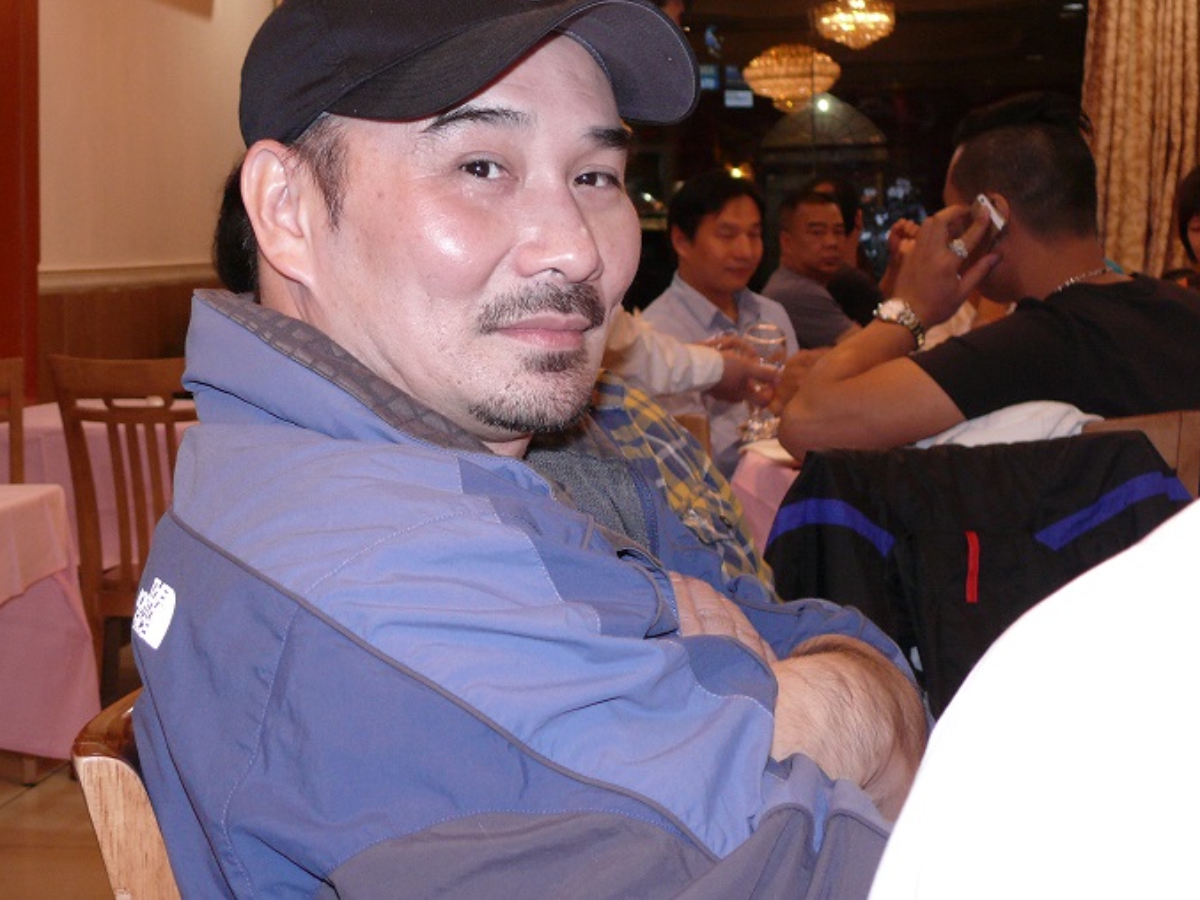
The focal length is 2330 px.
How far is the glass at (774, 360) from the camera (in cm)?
400.0
